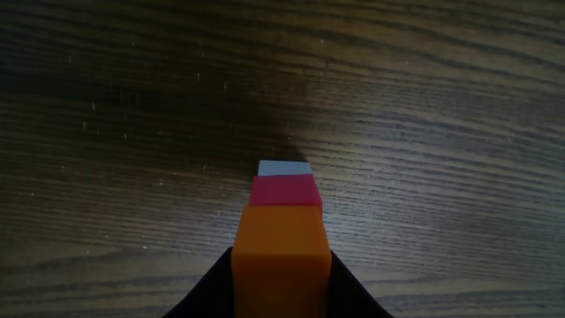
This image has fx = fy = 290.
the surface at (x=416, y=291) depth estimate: 0.173 m
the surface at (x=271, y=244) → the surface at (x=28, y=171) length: 0.147 m
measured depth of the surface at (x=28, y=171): 0.147 m
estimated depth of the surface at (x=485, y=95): 0.140 m
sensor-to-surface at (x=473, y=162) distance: 0.150 m
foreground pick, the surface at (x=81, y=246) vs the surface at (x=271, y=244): the surface at (x=271, y=244)
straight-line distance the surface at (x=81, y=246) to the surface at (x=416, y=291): 0.198 m
